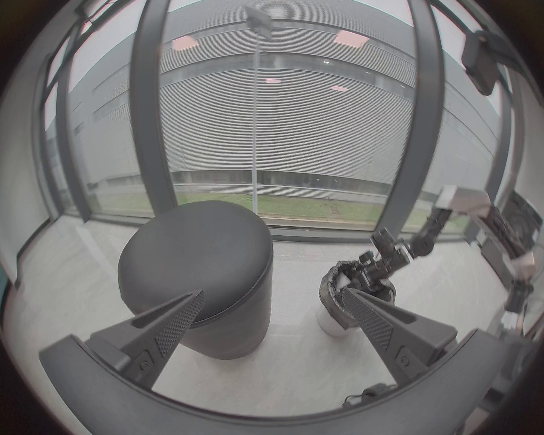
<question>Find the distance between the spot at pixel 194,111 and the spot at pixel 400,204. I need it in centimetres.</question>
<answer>Straight line: 120.8 centimetres.</answer>
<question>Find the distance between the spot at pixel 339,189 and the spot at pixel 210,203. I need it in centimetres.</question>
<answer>Straight line: 70.5 centimetres.</answer>
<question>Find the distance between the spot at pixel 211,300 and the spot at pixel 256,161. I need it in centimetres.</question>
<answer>Straight line: 69.1 centimetres.</answer>
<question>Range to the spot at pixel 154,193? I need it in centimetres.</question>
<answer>The depth is 67.5 centimetres.</answer>
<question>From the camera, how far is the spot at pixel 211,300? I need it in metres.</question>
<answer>That's 0.157 metres.</answer>
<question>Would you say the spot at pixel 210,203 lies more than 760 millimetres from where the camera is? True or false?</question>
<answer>false</answer>
